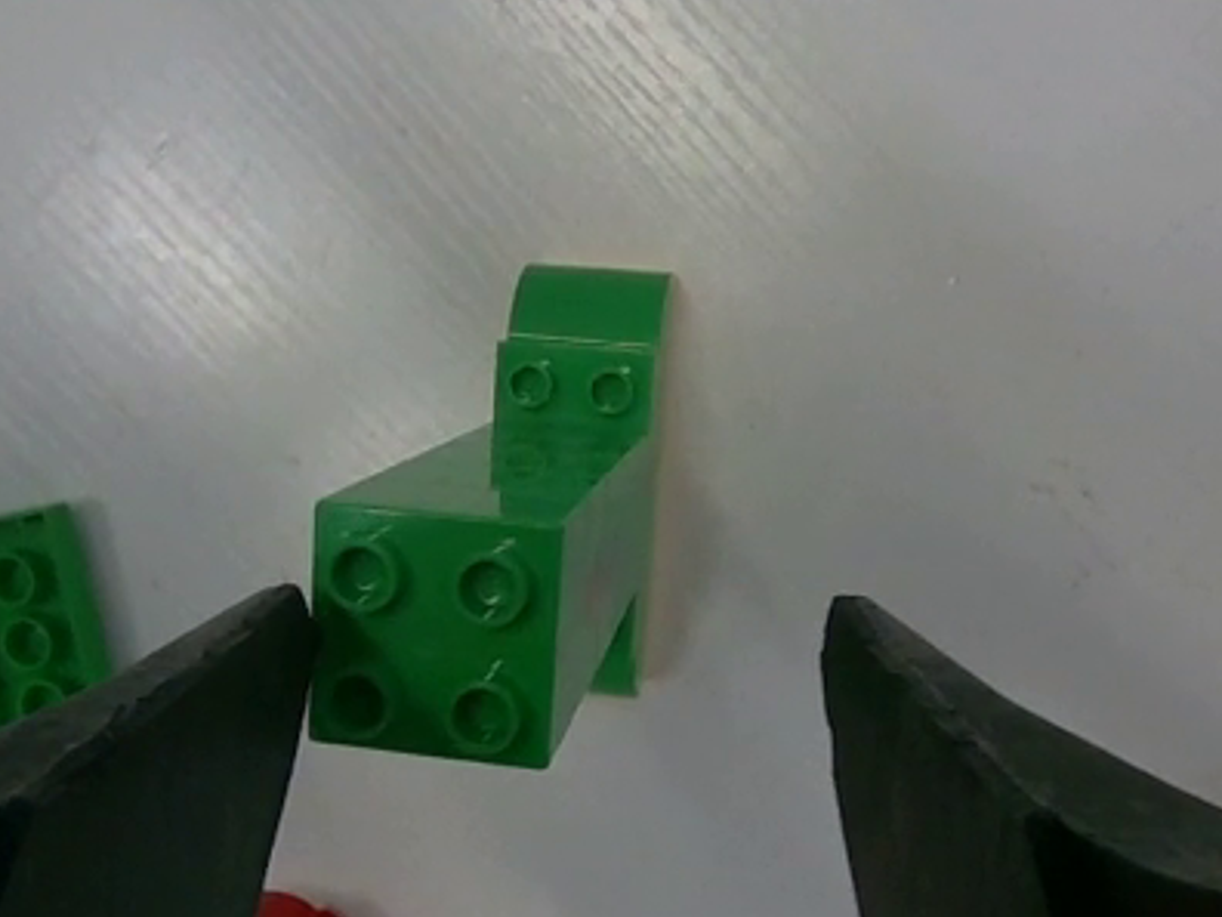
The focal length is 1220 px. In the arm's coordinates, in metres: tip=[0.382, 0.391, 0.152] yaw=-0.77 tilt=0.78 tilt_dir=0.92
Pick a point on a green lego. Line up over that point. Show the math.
Green lego: at (13, 572)
Going straight down, the gripper lands at: (561, 616)
Error right in the image ~ -0.155 m
Error up in the image ~ -0.021 m (measured in the arm's xy plane; from this camera angle, the point appears above the landing spot)
Image right, in the arm's axes = (cos(yaw), sin(yaw)) = (cos(-0.77), sin(-0.77)) = (0.718, -0.696)
Image up, in the arm's axes = (-sin(yaw), cos(yaw)) = (0.696, 0.718)
Move = error right * image right + error up * image up = -0.155 * (0.718, -0.696) + (-0.021) * (0.696, 0.718) = (-0.126, 0.093) m
Goal = tip + move = (0.382, 0.391) + (-0.126, 0.093) = (0.256, 0.484) m
Distance to move = sqrt((-0.126)**2 + 0.093**2) = 0.157 m
Lined up before the move (within 0.02 m)? 0.157 >= 0.02, so no
